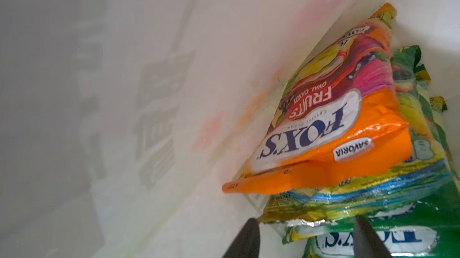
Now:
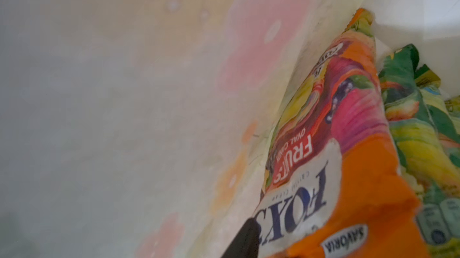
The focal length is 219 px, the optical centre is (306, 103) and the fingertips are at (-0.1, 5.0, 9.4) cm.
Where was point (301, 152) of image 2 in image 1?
[320, 97]
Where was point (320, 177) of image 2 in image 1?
[337, 114]
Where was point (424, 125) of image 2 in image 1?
[415, 99]
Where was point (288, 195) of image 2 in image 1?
[303, 126]
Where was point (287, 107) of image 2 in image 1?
[306, 65]
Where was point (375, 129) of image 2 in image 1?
[389, 86]
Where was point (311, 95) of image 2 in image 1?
[335, 59]
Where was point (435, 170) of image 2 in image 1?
[416, 124]
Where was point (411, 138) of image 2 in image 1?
[404, 104]
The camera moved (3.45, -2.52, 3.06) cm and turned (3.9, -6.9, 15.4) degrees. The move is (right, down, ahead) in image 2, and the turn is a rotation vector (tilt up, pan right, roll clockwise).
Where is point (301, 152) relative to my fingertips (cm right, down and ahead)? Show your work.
Same point in image 1: (320, 97)
Lens distortion: small
Without the rotation = (320, 97) rotated by (-3.9, 6.9, -15.4) degrees = (346, 105)
Shift in y = 105 − 152 = -47 px
Pixels from centre = 105 − 103 = 2 px
Depth = (focal length × move down − pixels from centre × move ahead) / shift = (219 × (-2.52) − 2 × 3.06) / (-47) = (-551.88 − 6.12) / (-47) = -558 / (-47) = 11.9 cm
Right of the camera ≈ -0.3 cm
Down from the camera ≈ 2.5 cm
From the fingertips = (right, down, depth) − fingertips = (-0.3, 2.5, 11.9) − (-0.1, 5.0, 9.4) = (-0.2, -2.5, 2.5) cm
Between the fingers? no
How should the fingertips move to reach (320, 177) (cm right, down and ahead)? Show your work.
Same point in image 1: (337, 114)
Lens distortion: small
Without the rotation = (337, 114) rotated by (-3.9, 6.9, -15.4) degrees = (368, 117)
Shift in y = 117 − 177 = -60 px
Pixels from centre = 117 − 103 = 14 px
Depth = (focal length × move down − pixels from centre × move ahead) / shift = (219 × (-2.52) − 14 × 3.06) / (-60) = (-551.88 − 42.84) / (-60) = -594.72 / (-60) = 9.9 cm
Right of the camera ≈ 0.6 cm
Down from the camera ≈ 3.1 cm
From the fingertips = (right, down, depth) − fingertips = (0.6, 3.1, 9.9) − (-0.1, 5.0, 9.4) = (0.7, -1.9, 0.5) cm
Between the fingers? maybe
